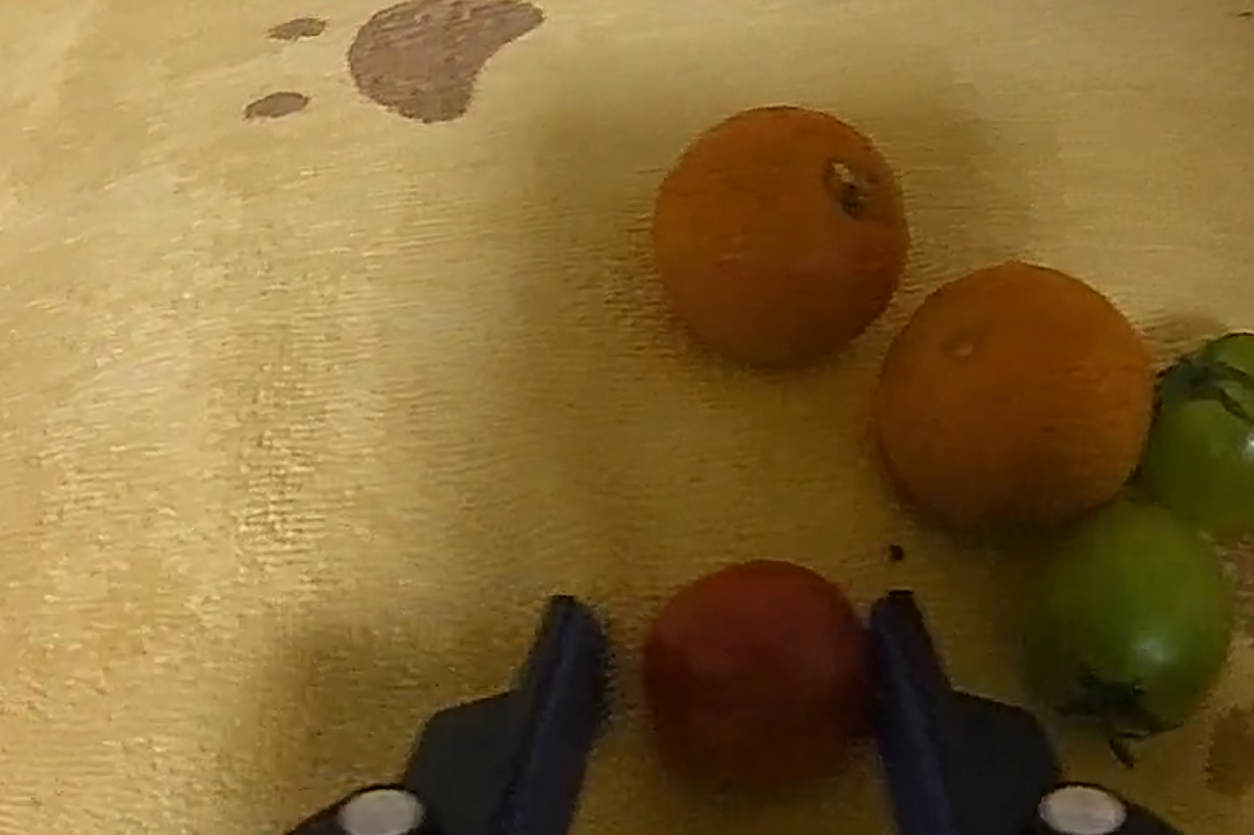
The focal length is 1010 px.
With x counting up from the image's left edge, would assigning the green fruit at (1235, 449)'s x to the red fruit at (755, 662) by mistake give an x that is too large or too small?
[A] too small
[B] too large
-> [B]
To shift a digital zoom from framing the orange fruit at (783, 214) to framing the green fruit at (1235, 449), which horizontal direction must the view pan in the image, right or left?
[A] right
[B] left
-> [A]
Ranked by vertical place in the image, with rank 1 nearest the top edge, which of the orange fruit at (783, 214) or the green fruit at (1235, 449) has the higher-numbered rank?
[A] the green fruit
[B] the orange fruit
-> [A]
